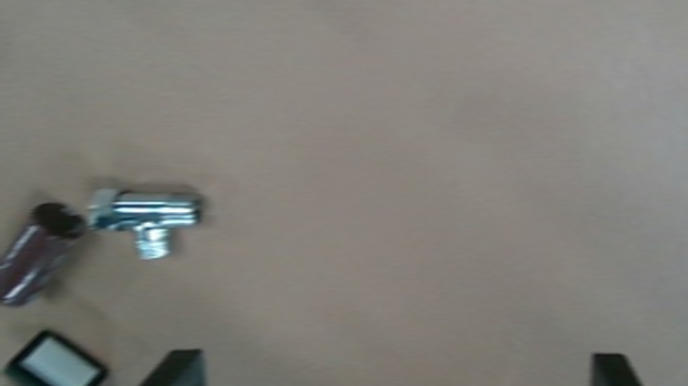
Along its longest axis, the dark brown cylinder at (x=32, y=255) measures 7 cm.
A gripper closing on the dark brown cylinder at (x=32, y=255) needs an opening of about 3 cm.
